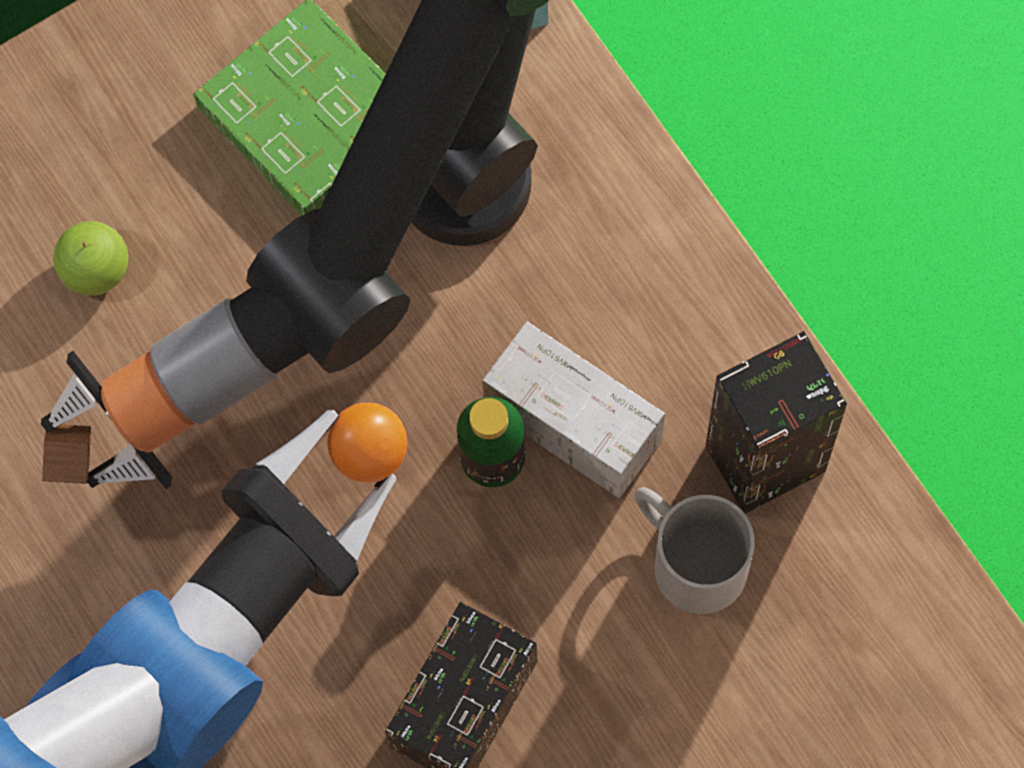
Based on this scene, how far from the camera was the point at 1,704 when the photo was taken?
2256 mm

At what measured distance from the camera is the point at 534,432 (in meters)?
2.288

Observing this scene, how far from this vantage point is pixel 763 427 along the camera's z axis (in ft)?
6.931

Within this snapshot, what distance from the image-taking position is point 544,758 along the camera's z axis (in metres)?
2.234

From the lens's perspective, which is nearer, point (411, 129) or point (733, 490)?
point (411, 129)

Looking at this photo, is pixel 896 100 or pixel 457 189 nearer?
pixel 457 189

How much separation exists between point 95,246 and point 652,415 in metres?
0.486

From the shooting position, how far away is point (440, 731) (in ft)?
7.115

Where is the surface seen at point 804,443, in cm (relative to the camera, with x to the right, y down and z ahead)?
(22.8, 4.6, 216.7)

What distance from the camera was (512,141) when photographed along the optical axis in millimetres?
2244

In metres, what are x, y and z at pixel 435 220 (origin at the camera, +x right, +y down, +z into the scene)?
(-0.064, -0.137, 2.338)

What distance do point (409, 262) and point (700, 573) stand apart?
365 millimetres

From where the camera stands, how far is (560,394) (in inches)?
88.47

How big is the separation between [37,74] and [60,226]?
144 mm

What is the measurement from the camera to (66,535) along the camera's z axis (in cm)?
229.8

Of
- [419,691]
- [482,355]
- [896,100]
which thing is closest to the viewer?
[419,691]

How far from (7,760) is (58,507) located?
39.9 cm
